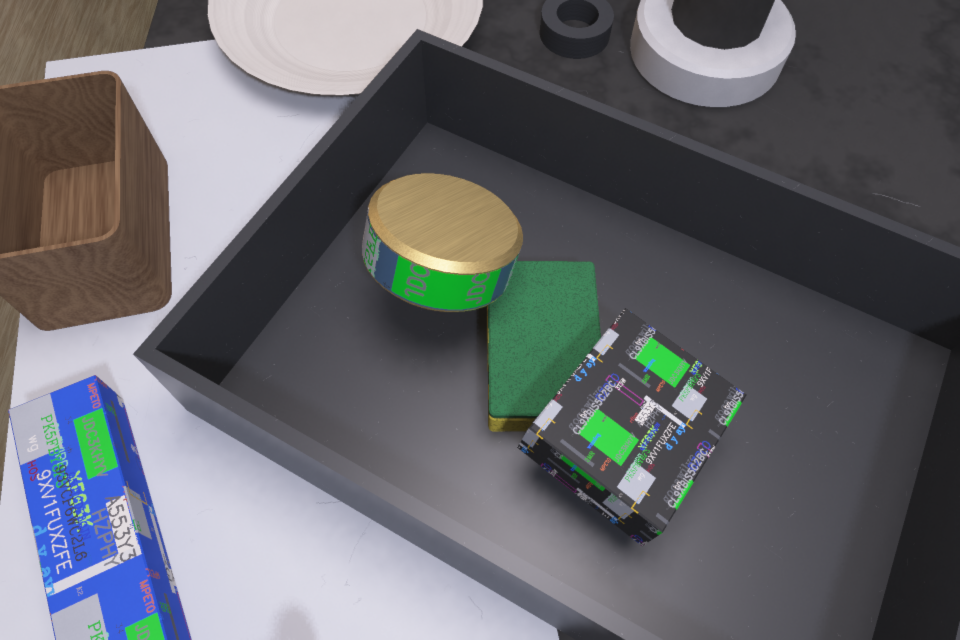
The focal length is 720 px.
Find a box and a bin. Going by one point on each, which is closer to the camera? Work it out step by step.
Box: at (633, 426), depth ≈ 34.8 cm
Bin: at (79, 203), depth ≈ 47.5 cm
Depths: 34.8 < 47.5
Closer to the camera: box
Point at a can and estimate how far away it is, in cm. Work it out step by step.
Position in the image: (440, 242)
Edges: (366, 218), (513, 267)
Apparent size = √((513 − 366)² + (267 − 218)²) = 155 px
Physical size ≈ 8.0 cm
Depth = focal length × physical size / apparent size = 720 × 8.0 / 155 = 37.2 cm
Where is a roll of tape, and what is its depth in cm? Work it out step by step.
Position in the image: (576, 38)
Edges: (540, 29), (610, 29)
Apparent size = 610 − 540 = 70 px
Physical size ≈ 5.2 cm
Depth = focal length × physical size / apparent size = 720 × 5.2 / 70 = 53.5 cm
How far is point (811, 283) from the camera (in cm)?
44.6
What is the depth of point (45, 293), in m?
0.402
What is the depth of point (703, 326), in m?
0.437
